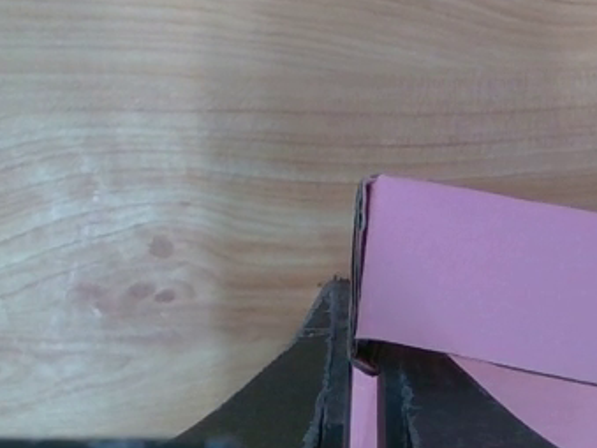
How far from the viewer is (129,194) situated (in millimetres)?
175

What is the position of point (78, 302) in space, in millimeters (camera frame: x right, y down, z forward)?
(-49, 18, 177)

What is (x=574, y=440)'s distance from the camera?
17.7 centimetres

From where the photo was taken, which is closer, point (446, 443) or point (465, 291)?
point (446, 443)

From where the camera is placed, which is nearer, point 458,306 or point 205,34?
point 458,306

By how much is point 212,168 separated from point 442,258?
0.09 meters

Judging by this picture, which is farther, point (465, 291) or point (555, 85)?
point (555, 85)

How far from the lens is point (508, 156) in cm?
18.0

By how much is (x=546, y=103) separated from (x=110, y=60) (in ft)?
0.33

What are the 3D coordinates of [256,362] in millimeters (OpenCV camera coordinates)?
(-9, 33, 182)

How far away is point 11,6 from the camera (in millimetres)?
168

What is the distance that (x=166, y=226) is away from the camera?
176 mm

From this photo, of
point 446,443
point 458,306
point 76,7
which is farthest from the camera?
point 76,7

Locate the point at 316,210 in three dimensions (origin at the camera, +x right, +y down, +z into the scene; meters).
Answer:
(0.005, -0.003, 0.178)

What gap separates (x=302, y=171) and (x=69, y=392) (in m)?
0.07

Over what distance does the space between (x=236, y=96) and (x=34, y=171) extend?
0.05 m

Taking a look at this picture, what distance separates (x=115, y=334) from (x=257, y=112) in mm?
60

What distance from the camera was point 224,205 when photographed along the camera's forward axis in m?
0.18

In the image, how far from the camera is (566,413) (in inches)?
6.90

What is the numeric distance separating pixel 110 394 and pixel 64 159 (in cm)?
5.4

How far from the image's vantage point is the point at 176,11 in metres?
0.17

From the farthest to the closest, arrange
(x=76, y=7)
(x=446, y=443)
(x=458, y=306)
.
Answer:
(x=76, y=7)
(x=458, y=306)
(x=446, y=443)

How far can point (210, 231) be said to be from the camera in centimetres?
17.7
